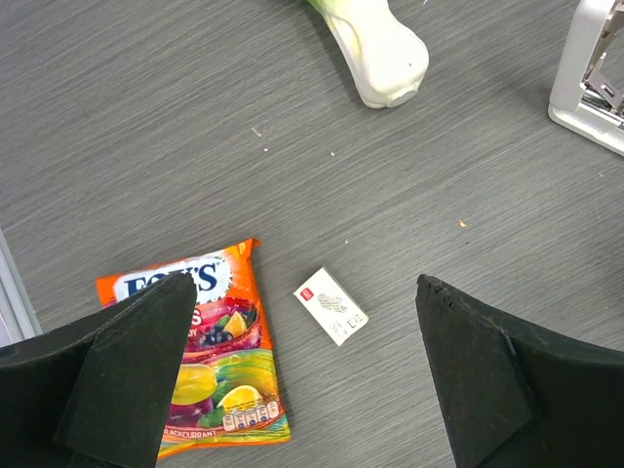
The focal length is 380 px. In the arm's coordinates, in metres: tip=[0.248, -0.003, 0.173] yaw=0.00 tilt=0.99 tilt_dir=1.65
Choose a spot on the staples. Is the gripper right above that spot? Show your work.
Staples: pixel (331, 307)
Where the gripper would land: (327, 280)
Offset right in the picture ≈ 0.003 m
Offset up in the picture ≈ -0.021 m
Picture right, in the arm's axes = (cos(yaw), sin(yaw)) = (cos(0.00), sin(0.00)) = (1.000, 0.000)
Picture up, in the arm's axes = (-sin(yaw), cos(yaw)) = (0.000, 1.000)
Move = offset right × picture right + offset up × picture up = 0.003 × (1.000, 0.000) + (-0.021) × (0.000, 1.000) = (0.003, -0.021) m
Goal = tip + move = (0.248, -0.003) + (0.003, -0.021) = (0.251, -0.024) m
Distance to move = √(0.003² + (-0.021)²) = 0.021 m
Lined up (within 0.02 m)? 0.021 ≥ 0.02, so no
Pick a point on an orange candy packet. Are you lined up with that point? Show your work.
Orange candy packet: pixel (200, 352)
Where the gripper would land: (327, 280)
Offset right in the picture ≈ -0.093 m
Offset up in the picture ≈ -0.053 m
Picture right, in the arm's axes = (cos(yaw), sin(yaw)) = (cos(0.00), sin(0.00)) = (1.000, 0.000)
Picture up, in the arm's axes = (-sin(yaw), cos(yaw)) = (0.000, 1.000)
Move = offset right × picture right + offset up × picture up = -0.093 × (1.000, 0.000) + (-0.053) × (0.000, 1.000) = (-0.093, -0.053) m
Goal = tip + move = (0.248, -0.003) + (-0.093, -0.053) = (0.155, -0.056) m
Distance to move = √((-0.093)² + (-0.053)²) = 0.107 m
Lined up (within 0.02 m)? 0.107 ≥ 0.02, so no
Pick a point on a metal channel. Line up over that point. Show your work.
Metal channel: pixel (594, 82)
Where the gripper would land: (327, 280)
Offset right in the picture ≈ 0.184 m
Offset up in the picture ≈ 0.134 m
Picture right, in the arm's axes = (cos(yaw), sin(yaw)) = (cos(0.00), sin(0.00)) = (1.000, 0.000)
Picture up, in the arm's axes = (-sin(yaw), cos(yaw)) = (0.000, 1.000)
Move = offset right × picture right + offset up × picture up = 0.184 × (1.000, 0.000) + 0.134 × (0.000, 1.000) = (0.184, 0.134) m
Goal = tip + move = (0.248, -0.003) + (0.184, 0.134) = (0.432, 0.131) m
Distance to move = √(0.184² + 0.134²) = 0.228 m
Already lined up (within 0.02 m)? 0.228 ≥ 0.02, so no
